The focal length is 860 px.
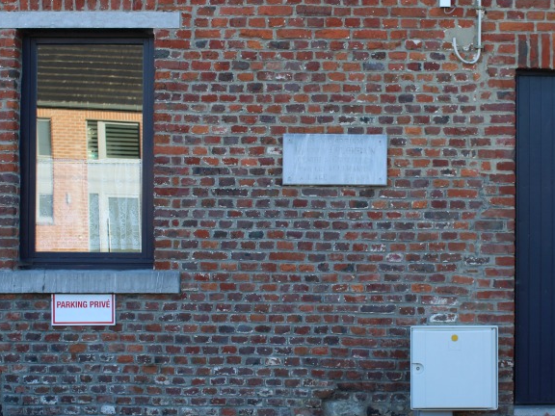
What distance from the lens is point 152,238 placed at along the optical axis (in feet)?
21.9

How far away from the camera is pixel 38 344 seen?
6.56 meters

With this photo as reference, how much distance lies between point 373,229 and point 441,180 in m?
0.63

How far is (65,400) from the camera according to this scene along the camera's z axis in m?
6.52

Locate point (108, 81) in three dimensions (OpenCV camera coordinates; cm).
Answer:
(-130, -98, 676)

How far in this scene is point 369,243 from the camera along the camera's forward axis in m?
6.41

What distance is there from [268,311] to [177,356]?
0.76 meters

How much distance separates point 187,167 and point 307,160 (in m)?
0.90

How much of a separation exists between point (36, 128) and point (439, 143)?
311 centimetres

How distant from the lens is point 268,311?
21.1ft

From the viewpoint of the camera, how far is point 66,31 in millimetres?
6701

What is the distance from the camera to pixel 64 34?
6723mm

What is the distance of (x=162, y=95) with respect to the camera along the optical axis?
652 centimetres

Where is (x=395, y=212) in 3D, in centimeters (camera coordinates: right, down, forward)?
(89, 3, 641)

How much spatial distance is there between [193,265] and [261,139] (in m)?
1.08

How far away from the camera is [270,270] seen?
6.45m

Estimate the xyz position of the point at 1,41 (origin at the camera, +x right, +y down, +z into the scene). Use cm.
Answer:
(-206, -124, 661)

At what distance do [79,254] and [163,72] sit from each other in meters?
1.55
